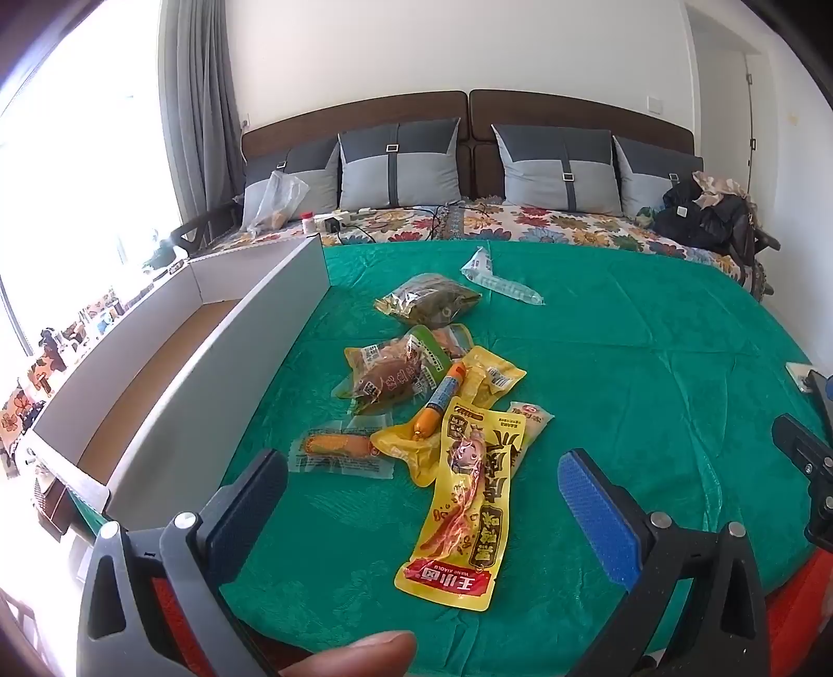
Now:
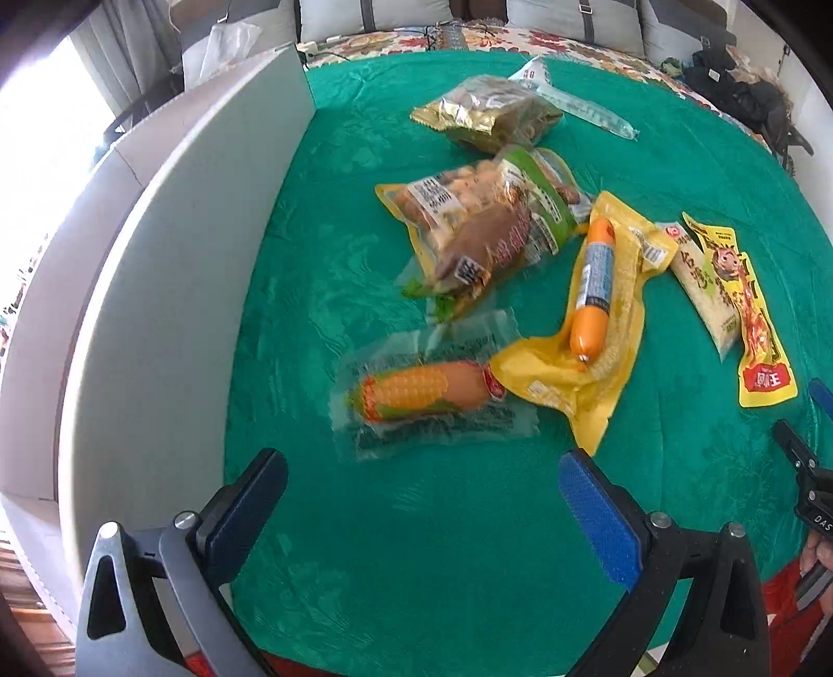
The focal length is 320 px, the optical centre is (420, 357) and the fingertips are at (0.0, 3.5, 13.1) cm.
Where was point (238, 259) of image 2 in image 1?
[262, 374]
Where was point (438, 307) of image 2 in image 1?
[353, 406]
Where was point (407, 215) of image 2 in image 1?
[355, 364]
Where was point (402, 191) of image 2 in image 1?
[358, 352]
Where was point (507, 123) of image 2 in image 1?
[423, 309]
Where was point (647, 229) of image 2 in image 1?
[503, 367]
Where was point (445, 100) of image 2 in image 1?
[393, 294]
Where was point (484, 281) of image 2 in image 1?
[377, 395]
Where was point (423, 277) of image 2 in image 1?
[349, 390]
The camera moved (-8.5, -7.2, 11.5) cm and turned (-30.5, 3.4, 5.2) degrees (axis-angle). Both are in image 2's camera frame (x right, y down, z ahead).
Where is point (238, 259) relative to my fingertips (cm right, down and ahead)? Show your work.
Same point in image 1: (262, 374)
Lens distortion: too large to triangulate
Depth by eye ≈ 16.3 cm
Right of the camera ≈ -10.9 cm
Down from the camera ≈ -5.9 cm
Offset = (right, down, depth) - fingertips = (-10.9, -5.9, 16.3) - (0.0, 3.5, 13.1) = (-10.9, -9.4, 3.2) cm
Would the fingertips close on that exact spot? no
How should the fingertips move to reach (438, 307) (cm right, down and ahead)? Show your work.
Same point in image 1: (353, 406)
Lens distortion: small
With the camera's turn undone = (353, 406) rotated by (30.5, -3.4, -5.2) degrees = (325, 236)
Parallax in x = 325 - 438 = -113 px
Pixels from centre = 325 - 420 = -95 px
Depth = (focal length * move right - pixels from centre * move ahead) / parallax = (320 * (-8.5) - (-95) * 11.5) / (-113) = (-2720 - (-1092.5)) / (-113) = -1627.5 / (-113) = 14.4 cm
Right of the camera = (x - centre x) * depth / focal length = (438 - 420) * 14.4 / 320 = 0.8 cm
Down from the camera = (y - centre y) * depth / focal length = (307 - 357) * 14.4 / 320 = -2.2 cm
Offset = (right, down, depth) - fingertips = (0.8, -2.2, 14.4) - (0.0, 3.5, 13.1) = (0.8, -5.7, 1.3) cm
Would the fingertips close on that exact spot? no
